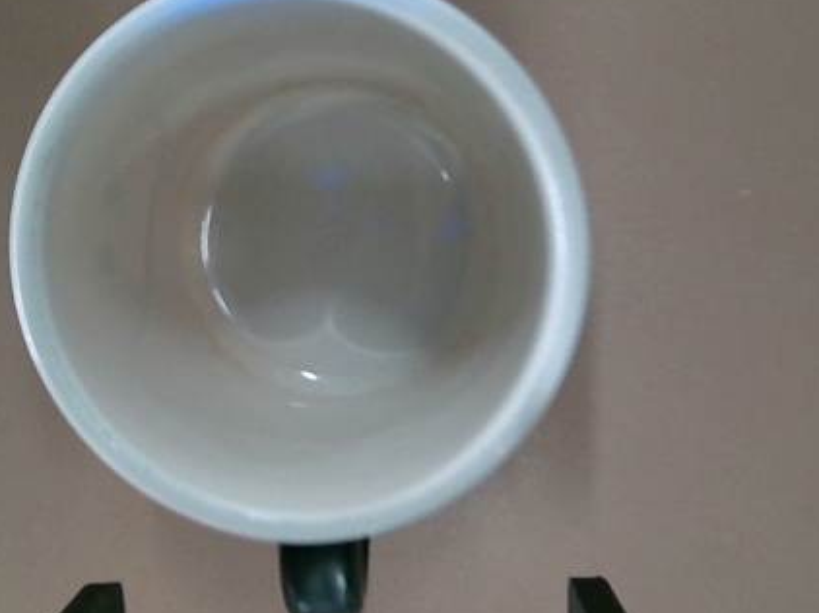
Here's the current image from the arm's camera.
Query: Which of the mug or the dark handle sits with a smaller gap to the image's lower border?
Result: The dark handle.
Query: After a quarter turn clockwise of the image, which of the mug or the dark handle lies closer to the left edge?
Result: The dark handle.
